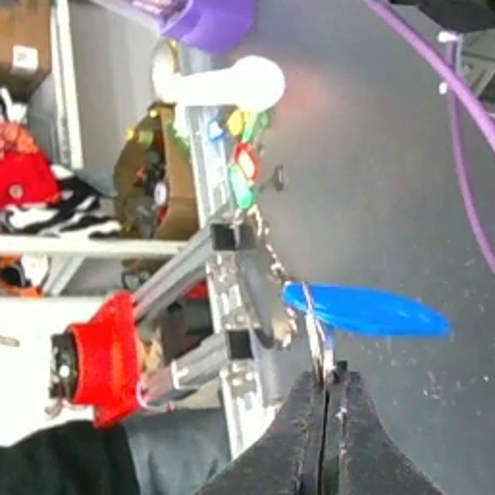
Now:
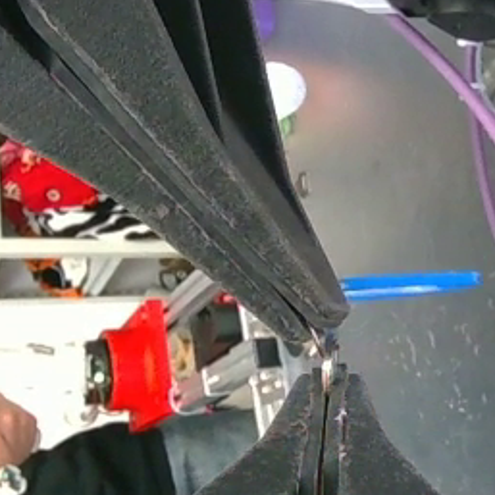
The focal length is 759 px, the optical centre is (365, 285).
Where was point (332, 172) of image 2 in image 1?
[309, 165]
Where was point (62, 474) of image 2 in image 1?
[22, 472]
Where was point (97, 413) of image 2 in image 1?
[61, 407]
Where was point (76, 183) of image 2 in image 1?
[40, 180]
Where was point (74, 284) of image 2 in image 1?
[34, 283]
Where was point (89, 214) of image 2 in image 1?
[52, 212]
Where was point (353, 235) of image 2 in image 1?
[330, 227]
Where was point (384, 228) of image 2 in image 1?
[361, 219]
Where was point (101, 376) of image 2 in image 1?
[66, 370]
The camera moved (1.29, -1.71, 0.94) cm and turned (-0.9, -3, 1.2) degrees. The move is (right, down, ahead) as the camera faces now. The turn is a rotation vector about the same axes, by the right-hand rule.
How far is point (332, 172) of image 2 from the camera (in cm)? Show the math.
In image 1: (309, 165)
Lens distortion: small
Without the rotation = (309, 165) rotated by (0.9, 3, -1.2) degrees = (346, 154)
Disparity in y = 154 - 172 = -18 px
Pixels from centre = 154 - 285 = -131 px
Depth = (focal length * move down - pixels from centre * move ahead) / disparity = (759 * (-1.71) - (-131) * 0.94) / (-18) = (-1297.89 - (-123.14)) / (-18) = -1174.75 / (-18) = 65.3 cm
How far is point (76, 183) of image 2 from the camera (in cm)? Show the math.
In image 1: (40, 180)
Lens distortion: small
Without the rotation = (40, 180) rotated by (0.9, 3, -1.2) degrees = (83, 176)
Disparity in x = 83 - 76 = 7 px, too small to triangulate
Depth: about 191.0 cm
